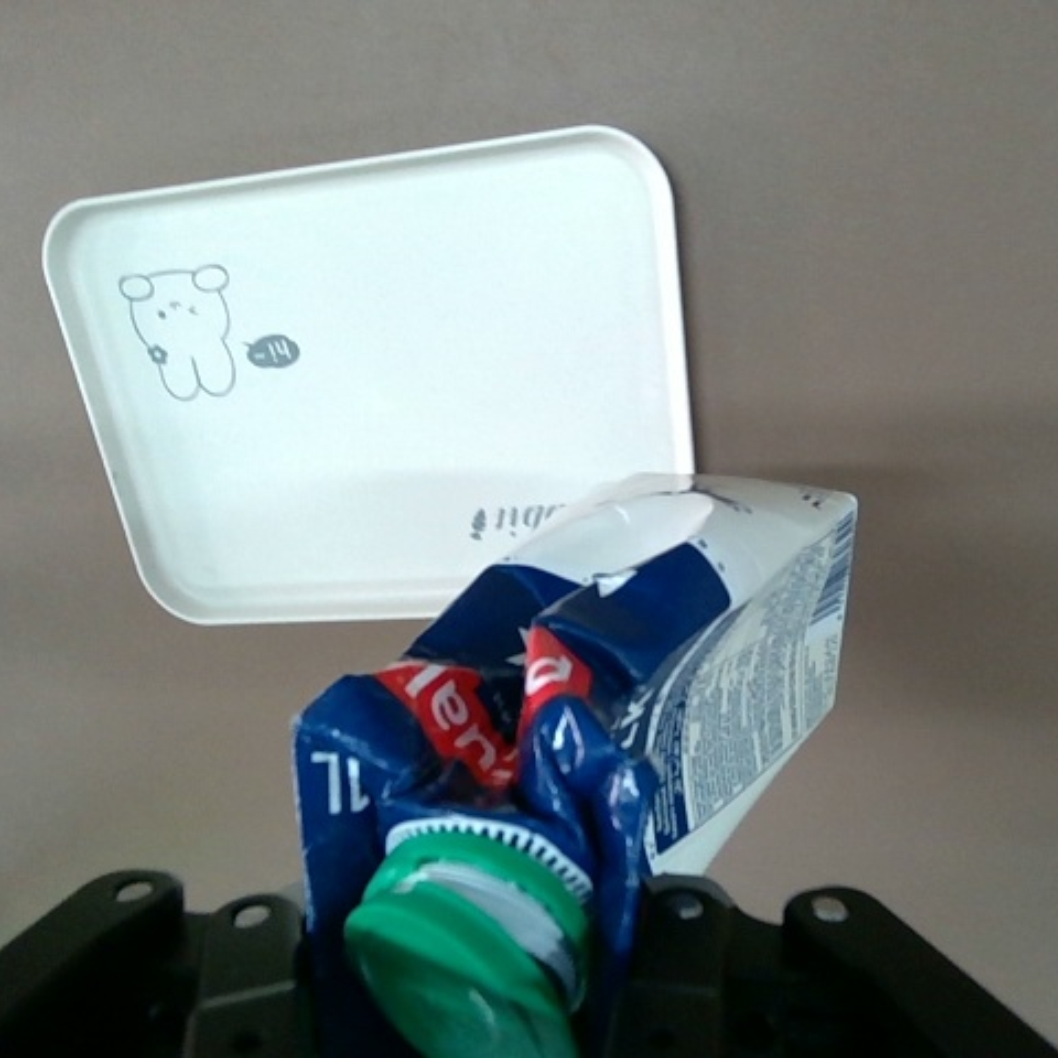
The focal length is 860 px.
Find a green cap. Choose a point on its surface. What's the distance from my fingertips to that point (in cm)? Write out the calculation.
Where the fingertips would meet: pixel (546, 843), depth ≈ 16.4 cm
Green cap: pixel (468, 937), depth ≈ 9.6 cm
Forward = object depth − fingertip depth = 9.6 − 16.4 = -6.8 cm
Right of the fingertips ≈ -0.4 cm
Down from the fingertips ≈ -1.4 cm
Straight-line distance = √(forward² + right² + down²) = √((-6.8)² + (-0.4)² + (-1.4)²) = 7.0 cm
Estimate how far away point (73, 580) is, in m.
0.490
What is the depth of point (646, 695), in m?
0.133
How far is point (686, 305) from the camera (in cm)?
38.3
